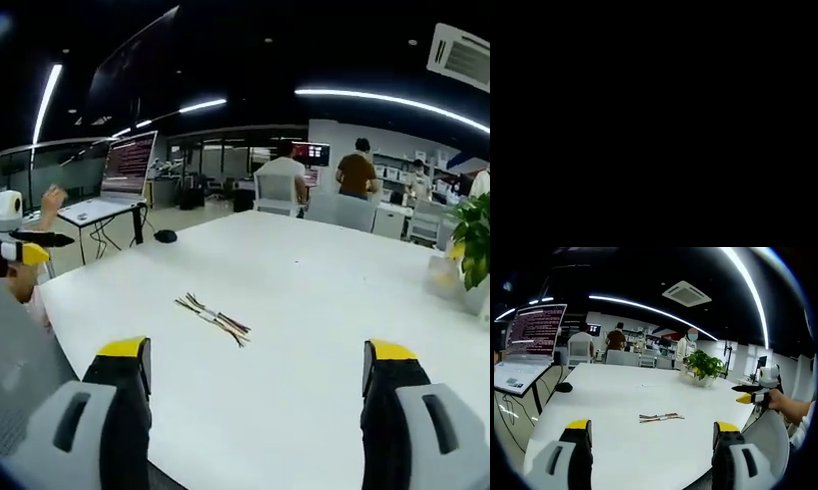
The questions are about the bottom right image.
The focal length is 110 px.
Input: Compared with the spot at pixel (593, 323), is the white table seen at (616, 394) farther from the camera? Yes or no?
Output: no
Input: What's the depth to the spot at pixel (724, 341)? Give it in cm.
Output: 489.8
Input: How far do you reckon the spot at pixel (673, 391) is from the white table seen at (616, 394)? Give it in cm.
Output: 36.4
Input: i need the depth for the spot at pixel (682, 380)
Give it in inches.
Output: 40.4
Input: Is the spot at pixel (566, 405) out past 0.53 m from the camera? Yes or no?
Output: no
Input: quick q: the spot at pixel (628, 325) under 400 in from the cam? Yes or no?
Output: yes
